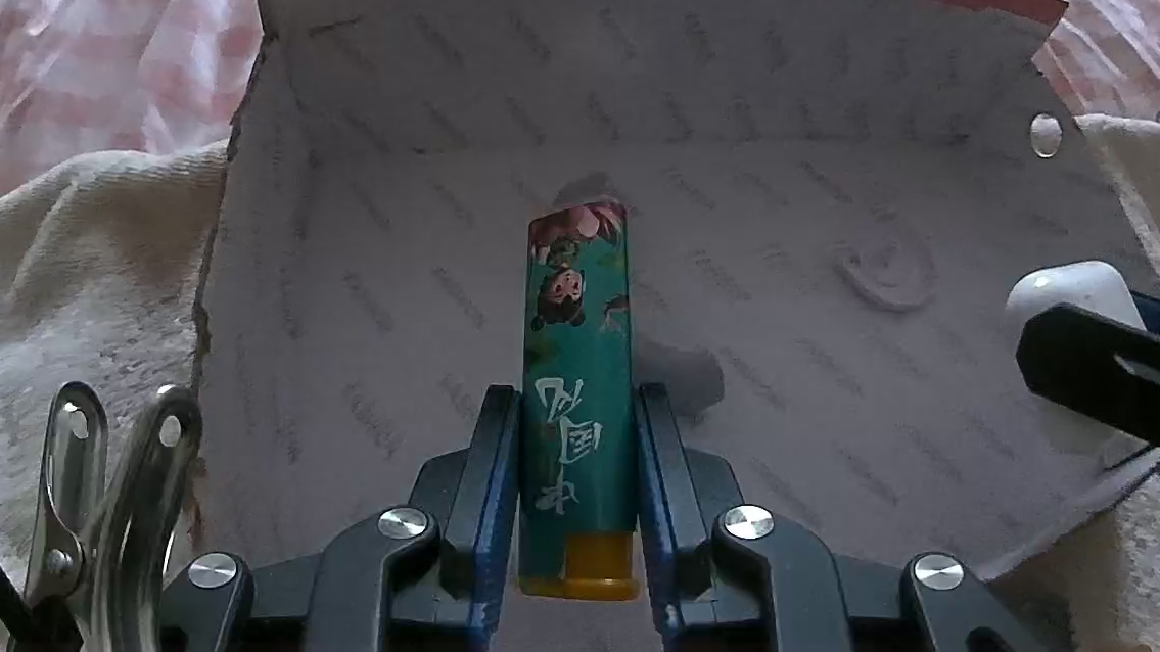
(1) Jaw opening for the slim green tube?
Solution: 21 millimeters
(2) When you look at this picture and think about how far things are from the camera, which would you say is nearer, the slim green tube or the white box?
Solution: the slim green tube
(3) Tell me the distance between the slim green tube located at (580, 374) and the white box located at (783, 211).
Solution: 124 millimeters
